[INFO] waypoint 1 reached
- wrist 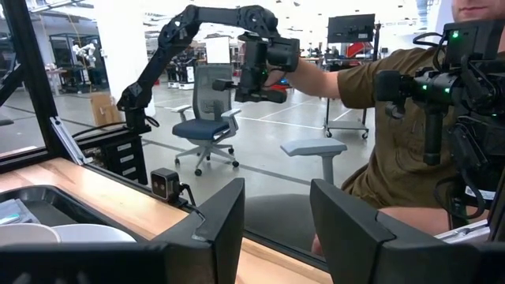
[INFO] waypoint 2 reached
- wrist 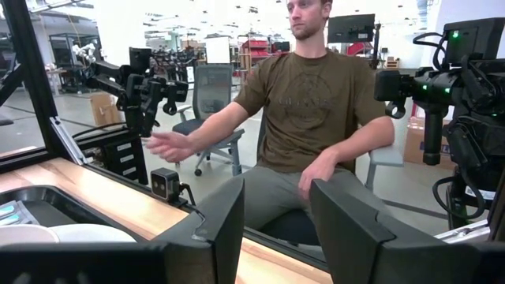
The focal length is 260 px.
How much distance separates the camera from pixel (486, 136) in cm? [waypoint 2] 34.0cm
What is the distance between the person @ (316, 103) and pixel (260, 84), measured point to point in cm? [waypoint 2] 19.5cm
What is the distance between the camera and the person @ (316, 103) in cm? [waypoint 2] 75.9cm
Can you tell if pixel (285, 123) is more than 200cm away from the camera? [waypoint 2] no
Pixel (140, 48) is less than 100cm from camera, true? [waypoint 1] no
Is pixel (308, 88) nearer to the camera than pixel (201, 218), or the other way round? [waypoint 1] pixel (201, 218)
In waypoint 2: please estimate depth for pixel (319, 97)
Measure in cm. 75.6cm
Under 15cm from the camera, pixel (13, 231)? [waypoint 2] no
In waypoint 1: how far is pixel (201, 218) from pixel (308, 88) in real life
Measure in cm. 61.2cm
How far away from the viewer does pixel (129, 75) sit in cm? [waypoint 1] 355.7cm
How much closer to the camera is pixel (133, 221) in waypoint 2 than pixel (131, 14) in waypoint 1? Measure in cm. 296.7cm
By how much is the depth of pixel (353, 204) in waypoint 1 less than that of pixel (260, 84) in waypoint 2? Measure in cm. 75.9cm
